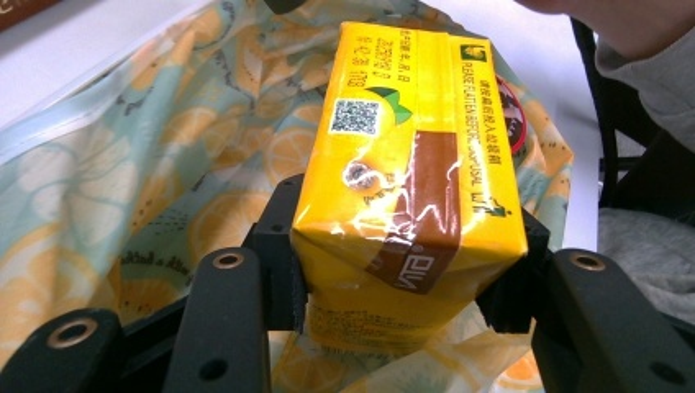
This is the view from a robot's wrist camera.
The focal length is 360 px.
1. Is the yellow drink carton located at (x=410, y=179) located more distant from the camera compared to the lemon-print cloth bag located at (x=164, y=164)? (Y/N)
N
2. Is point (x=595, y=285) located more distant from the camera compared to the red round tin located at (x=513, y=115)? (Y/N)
N
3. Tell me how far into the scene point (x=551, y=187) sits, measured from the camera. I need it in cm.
roughly 14.9 centimetres
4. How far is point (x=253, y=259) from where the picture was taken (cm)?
roughly 7.2 centimetres
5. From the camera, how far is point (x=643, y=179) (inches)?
roughly 13.8 inches
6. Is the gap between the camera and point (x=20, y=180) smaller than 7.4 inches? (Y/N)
Y
